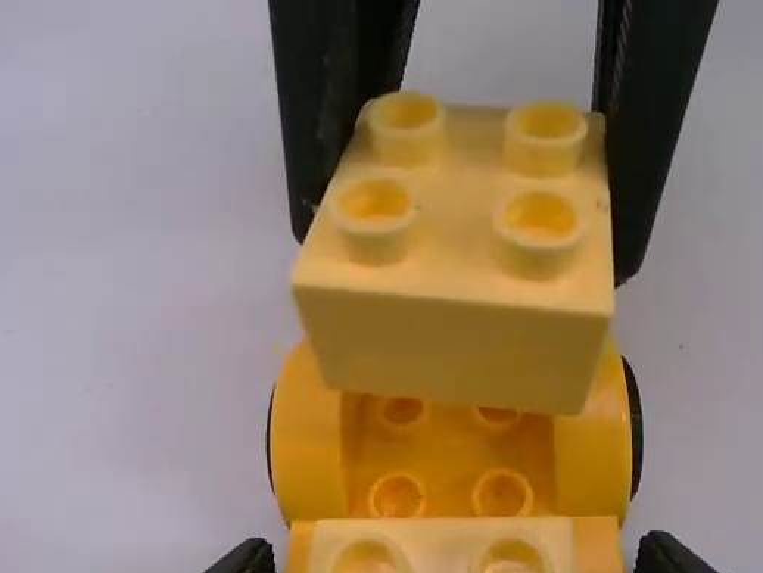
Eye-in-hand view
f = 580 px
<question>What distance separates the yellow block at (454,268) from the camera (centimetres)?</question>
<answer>~5.9 centimetres</answer>
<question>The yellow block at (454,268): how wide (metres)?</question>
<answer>~0.031 metres</answer>
